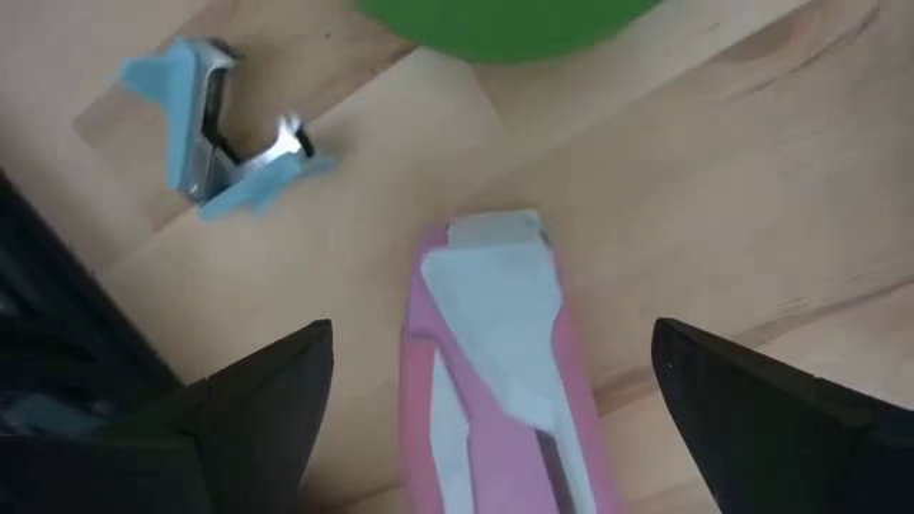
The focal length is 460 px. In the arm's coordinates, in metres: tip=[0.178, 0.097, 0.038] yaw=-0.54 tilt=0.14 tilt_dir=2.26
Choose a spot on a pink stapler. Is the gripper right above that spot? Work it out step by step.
Pink stapler: pixel (493, 359)
Where the gripper would land: (500, 313)
Gap right in the image ≈ -0.002 m
Gap up in the image ≈ -0.015 m
Image right, in the arm's axes = (cos(yaw), sin(yaw)) = (cos(-0.54), sin(-0.54)) = (0.858, -0.514)
Image up, in the arm's axes = (-sin(yaw), cos(yaw)) = (0.514, 0.858)
Move = gap right * image right + gap up * image up = -0.002 * (0.858, -0.514) + (-0.015) * (0.514, 0.858) = (-0.009, -0.012) m
Target = tip + move = (0.178, 0.097) + (-0.009, -0.012) = (0.169, 0.085) m
Distance to move = sqrt((-0.009)^2 + (-0.012)^2) = 0.015 m
Lined up (within 0.02 m)? 0.015 < 0.02, so yes
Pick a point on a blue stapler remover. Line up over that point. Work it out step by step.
Blue stapler remover: pixel (212, 133)
Where the gripper would land: (500, 313)
Gap right in the image ≈ -0.088 m
Gap up in the image ≈ 0.044 m
Image right, in the arm's axes = (cos(yaw), sin(yaw)) = (cos(-0.54), sin(-0.54)) = (0.858, -0.514)
Image up, in the arm's axes = (-sin(yaw), cos(yaw)) = (0.514, 0.858)
Move = gap right * image right + gap up * image up = -0.088 * (0.858, -0.514) + 0.044 * (0.514, 0.858) = (-0.053, 0.083) m
Target = tip + move = (0.178, 0.097) + (-0.053, 0.083) = (0.125, 0.180) m
Distance to move = sqrt((-0.053)^2 + 0.083^2) = 0.098 m
Lined up before the move (within 0.02 m)? 0.098 >= 0.02, so no
